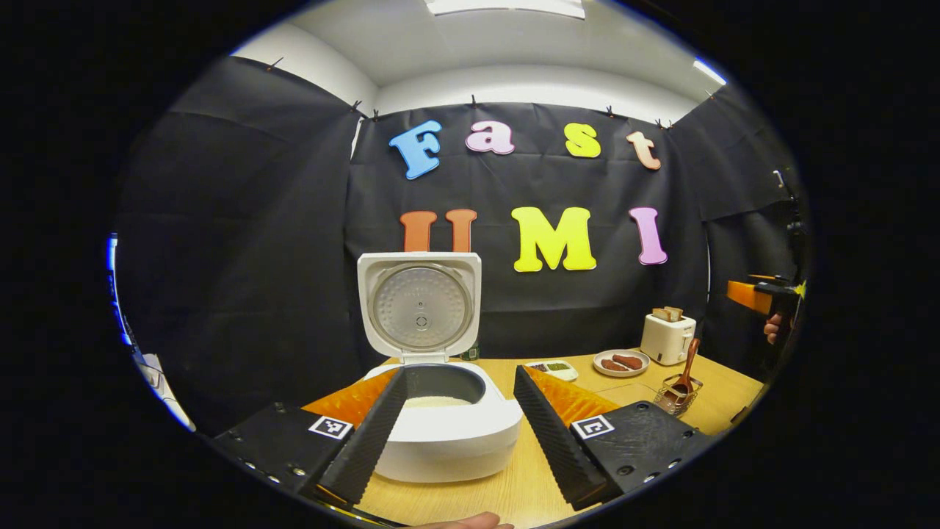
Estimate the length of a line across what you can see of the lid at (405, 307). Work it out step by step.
Physical span ~ 21.8 cm
Edges: (361, 307), (479, 307)
Span in pixels = 479 - 361 = 118 px
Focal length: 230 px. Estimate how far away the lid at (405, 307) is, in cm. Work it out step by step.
Depth = focal length * physical span / span in pixels = 230 * 21.8 / 118 = 42.5 cm
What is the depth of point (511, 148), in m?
0.870
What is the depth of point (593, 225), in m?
0.830
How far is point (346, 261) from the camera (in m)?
0.878
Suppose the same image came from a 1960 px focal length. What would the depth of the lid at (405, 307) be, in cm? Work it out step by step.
Depth = focal length * physical span / span in pixels = 1960 * 21.8 / 118 = 362.1 cm
